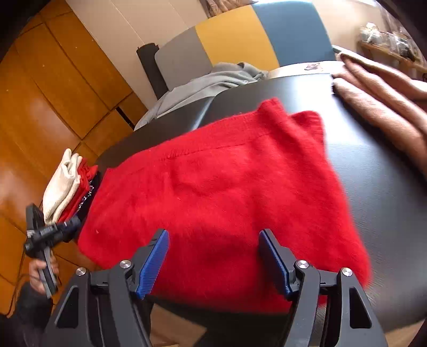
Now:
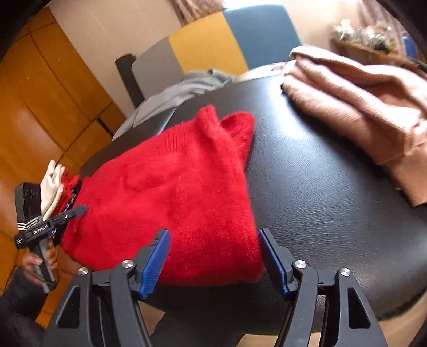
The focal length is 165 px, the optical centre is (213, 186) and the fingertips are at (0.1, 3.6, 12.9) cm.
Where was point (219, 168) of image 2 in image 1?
[311, 172]
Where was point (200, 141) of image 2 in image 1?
[275, 138]
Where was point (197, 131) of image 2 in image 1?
[267, 126]
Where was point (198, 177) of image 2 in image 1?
[286, 179]
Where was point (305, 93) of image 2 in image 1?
[366, 100]
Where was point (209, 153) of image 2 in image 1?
[291, 151]
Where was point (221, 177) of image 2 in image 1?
[316, 182]
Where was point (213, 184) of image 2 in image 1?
[306, 189]
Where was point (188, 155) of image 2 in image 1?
[263, 152]
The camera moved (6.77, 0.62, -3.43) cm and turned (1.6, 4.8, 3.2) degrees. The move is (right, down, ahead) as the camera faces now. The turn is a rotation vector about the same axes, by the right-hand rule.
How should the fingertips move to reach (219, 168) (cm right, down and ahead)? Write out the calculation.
In image 1: (311, 172)
Lens distortion: too large to triangulate
Depth by eye: about 16.1 cm
Right of the camera = (x - centre x) * depth / focal length = (219 - 213) * 16.1 / 165 = 0.6 cm
Down from the camera = (y - centre y) * depth / focal length = (168 - 186) * 16.1 / 165 = -1.8 cm
Offset = (right, down, depth) - fingertips = (0.6, -1.8, 16.1) - (0.1, 3.6, 12.9) = (0.5, -5.4, 3.2) cm
Is that point where the fingertips would close? no
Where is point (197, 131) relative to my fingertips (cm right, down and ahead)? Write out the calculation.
In image 1: (267, 126)
Lens distortion: too large to triangulate
Depth by eye: about 22.4 cm
Right of the camera: about -2.2 cm
Down from the camera: about -7.8 cm
Offset = (right, down, depth) - fingertips = (-2.2, -7.8, 22.4) - (0.1, 3.6, 12.9) = (-2.3, -11.4, 9.5) cm
Is that point where the fingertips would close? no
